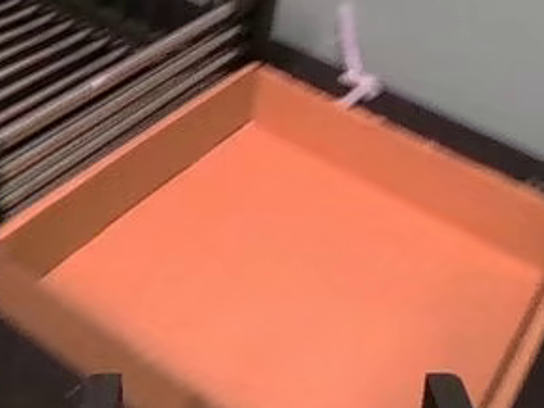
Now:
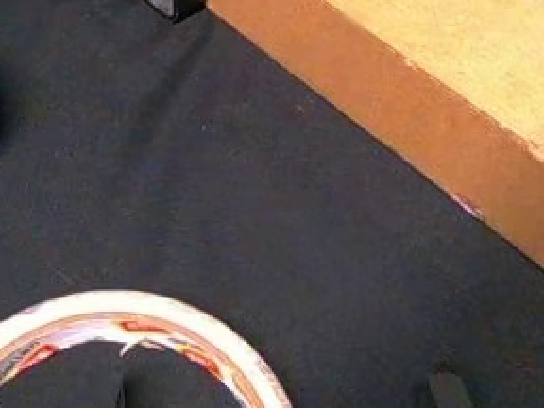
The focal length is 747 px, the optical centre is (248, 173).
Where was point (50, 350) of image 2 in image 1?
out of view
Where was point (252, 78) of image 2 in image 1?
[31, 370]
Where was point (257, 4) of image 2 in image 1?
[31, 310]
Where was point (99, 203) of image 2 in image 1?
out of view
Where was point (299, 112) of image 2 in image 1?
[70, 396]
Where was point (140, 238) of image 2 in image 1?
out of view
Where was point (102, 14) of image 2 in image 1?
out of view
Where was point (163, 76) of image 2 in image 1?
out of view
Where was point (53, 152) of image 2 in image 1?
out of view
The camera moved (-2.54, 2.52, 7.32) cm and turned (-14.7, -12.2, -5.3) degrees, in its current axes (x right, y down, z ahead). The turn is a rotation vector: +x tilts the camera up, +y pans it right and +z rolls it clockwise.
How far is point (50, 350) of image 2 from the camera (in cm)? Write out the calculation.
Match in image 1: out of view, so can't triangulate
Depth by eye ≈ 18.9 cm
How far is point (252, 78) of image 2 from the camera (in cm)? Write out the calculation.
Match in image 1: (31, 370)
Lens distortion: small
Corrected for the turn = (31, 370) rotated by (14.7, 12.2, 5.3) degrees = (193, 158)
Shift in y = 158 - 78 = 80 px
Pixels from centre = 158 - 173 = -15 px
Depth = (focal length * move down - pixels from centre * move ahead) / shift = (747 * 2.52 - (-15) * 7.32) / 80 = (1882.44 - (-109.8)) / 80 = 1992.24 / 80 = 24.9 cm
